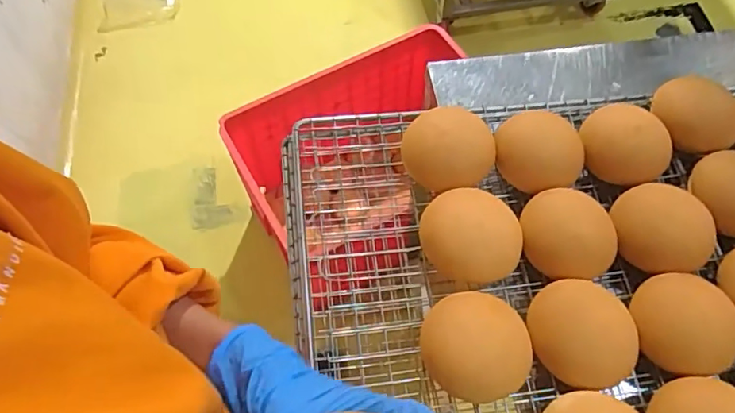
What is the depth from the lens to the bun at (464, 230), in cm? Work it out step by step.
Edges: (419, 236), (522, 236)
Actual span across the line of sight ~ 10.6 cm
Span in the image = 522 - 419 = 103 px
Focal length ~ 540 px
Depth = focal length * actual span / span in the image = 540 * 10.6 / 103 = 55.6 cm
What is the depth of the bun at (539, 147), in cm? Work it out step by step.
Edges: (496, 152), (584, 152)
Actual span across the line of sight ~ 9.7 cm
Span in the image = 584 - 496 = 88 px
Depth = focal length * actual span / span in the image = 540 * 9.7 / 88 = 59.5 cm
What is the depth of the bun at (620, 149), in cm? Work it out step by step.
Edges: (582, 144), (672, 144)
Actual span across the line of sight ~ 10.1 cm
Span in the image = 672 - 582 = 90 px
Depth = focal length * actual span / span in the image = 540 * 10.1 / 90 = 60.6 cm
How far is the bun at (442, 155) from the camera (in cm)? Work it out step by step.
Edges: (400, 149), (495, 149)
Actual span across the line of sight ~ 10.5 cm
Span in the image = 495 - 400 = 95 px
Depth = focal length * actual span / span in the image = 540 * 10.5 / 95 = 59.7 cm
